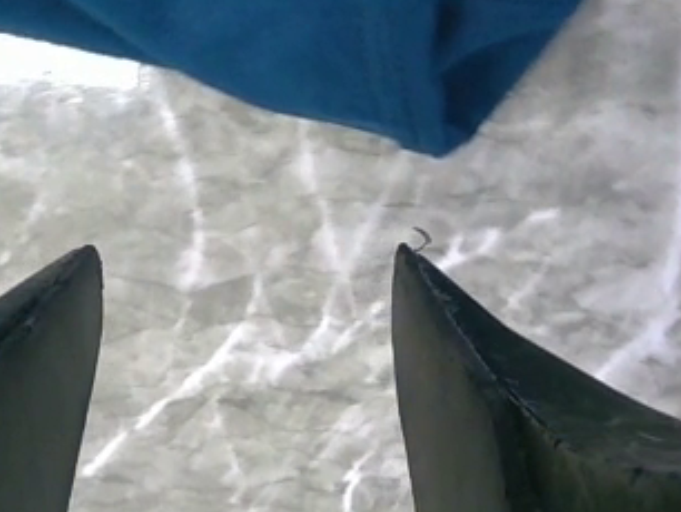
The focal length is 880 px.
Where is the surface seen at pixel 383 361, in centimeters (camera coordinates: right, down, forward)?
(1.2, 2.9, 25.0)

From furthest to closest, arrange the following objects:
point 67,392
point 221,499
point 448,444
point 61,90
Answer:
point 221,499 > point 61,90 > point 67,392 > point 448,444

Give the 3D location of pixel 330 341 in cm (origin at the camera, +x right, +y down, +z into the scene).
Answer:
(-0.3, 2.3, 24.8)

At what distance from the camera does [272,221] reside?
0.759 ft

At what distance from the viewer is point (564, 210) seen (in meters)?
0.222

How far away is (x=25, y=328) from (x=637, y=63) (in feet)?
0.502

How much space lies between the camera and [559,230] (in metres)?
0.225

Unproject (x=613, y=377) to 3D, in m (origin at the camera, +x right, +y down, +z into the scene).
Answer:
(0.073, 0.032, 0.245)

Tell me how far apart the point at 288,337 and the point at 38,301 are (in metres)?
0.137

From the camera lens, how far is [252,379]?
258mm

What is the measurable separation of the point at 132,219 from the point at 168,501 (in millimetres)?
101

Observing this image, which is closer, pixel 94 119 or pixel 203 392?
pixel 94 119

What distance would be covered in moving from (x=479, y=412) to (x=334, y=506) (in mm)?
202

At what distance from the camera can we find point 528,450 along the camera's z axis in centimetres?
7.4

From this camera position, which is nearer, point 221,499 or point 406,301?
point 406,301

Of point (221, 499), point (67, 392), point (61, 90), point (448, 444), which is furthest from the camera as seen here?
point (221, 499)

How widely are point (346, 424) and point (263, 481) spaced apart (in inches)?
1.40

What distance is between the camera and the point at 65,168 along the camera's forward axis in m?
0.229

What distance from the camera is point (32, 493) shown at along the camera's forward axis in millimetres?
109

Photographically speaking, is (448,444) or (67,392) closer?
(448,444)

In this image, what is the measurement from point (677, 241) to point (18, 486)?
173 millimetres

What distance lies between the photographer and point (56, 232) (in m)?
0.239

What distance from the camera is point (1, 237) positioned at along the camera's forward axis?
24.2 centimetres
